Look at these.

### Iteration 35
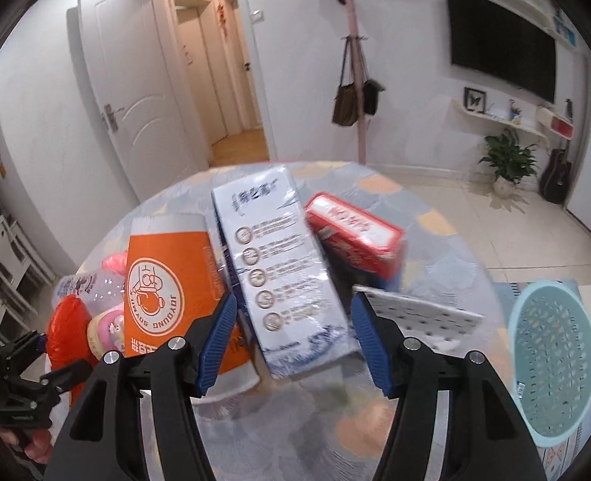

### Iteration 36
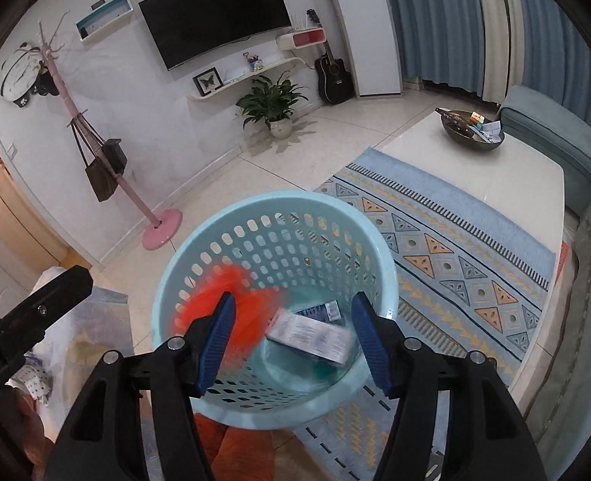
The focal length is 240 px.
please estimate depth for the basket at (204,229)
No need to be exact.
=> 30 centimetres
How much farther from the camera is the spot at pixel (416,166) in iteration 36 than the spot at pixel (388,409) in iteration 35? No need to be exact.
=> 50 centimetres
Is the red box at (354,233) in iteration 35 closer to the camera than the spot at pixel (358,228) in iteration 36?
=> Yep
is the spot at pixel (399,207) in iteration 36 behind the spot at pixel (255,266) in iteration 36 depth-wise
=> Yep
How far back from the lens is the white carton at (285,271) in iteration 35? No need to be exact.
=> 14 centimetres
